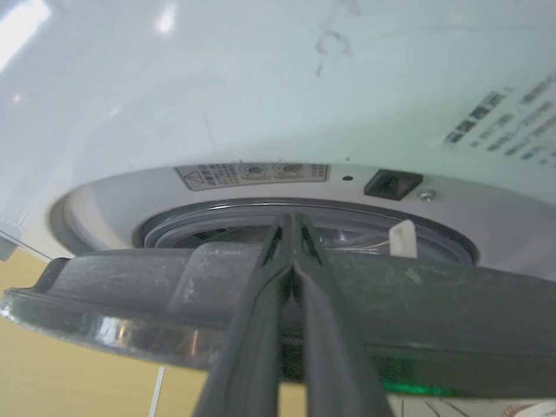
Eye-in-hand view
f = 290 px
checking depth order, point (x=213, y=185) or point (x=198, y=90) nearer the camera? Reply in plain English.
=> Comparing point (x=213, y=185) and point (x=198, y=90), the smaller distance from the camera belongs to point (x=198, y=90).
the depth at point (x=256, y=165)? Reply in plain English.
=> The estimated depth of point (x=256, y=165) from the camera is 0.138 metres.
Determine whether point (x=261, y=209) is positioned at a distance of less than 0.3 metres from the camera. Reply YES or NO.
=> YES
Is distance camera to point (x=516, y=37) smaller than 0.02 metres? Reply YES or NO.
=> NO
What's the distance to point (x=285, y=168) from the camera position? Reply in plain English.
=> Measured from the camera, point (x=285, y=168) is 0.137 metres away.
camera to point (x=330, y=51) distance pls
Reply in plain English.
=> In this image, the depth of point (x=330, y=51) is roughly 0.063 metres.
